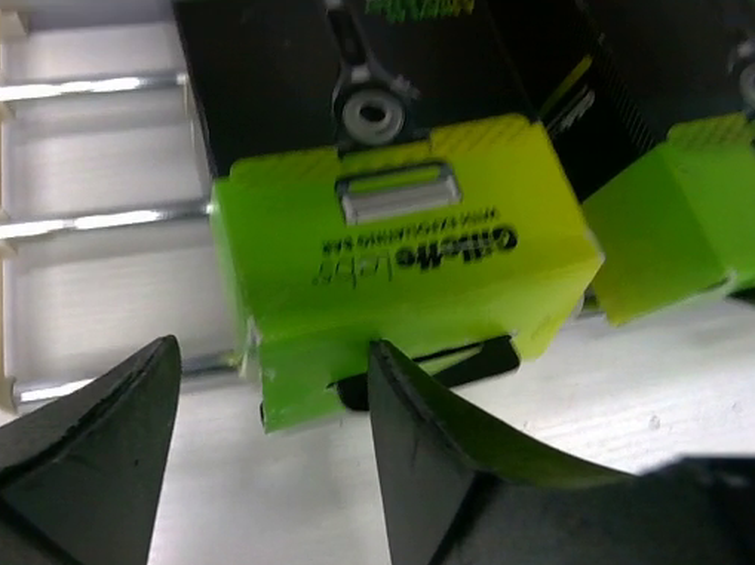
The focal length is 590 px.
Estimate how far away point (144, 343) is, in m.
0.220
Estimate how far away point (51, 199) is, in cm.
23.7
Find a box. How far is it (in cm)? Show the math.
Location: (395, 202)
Endpoints: (213, 218), (551, 146)
Size in pixels = sqrt((551 - 213)^2 + (218 - 146)^2) = 346 px
Actual size: about 9.8 cm
Distance from the camera = focal length * actual size / size in pixels = 590 * 9.8 / 346 = 16.7 cm
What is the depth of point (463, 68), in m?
0.173
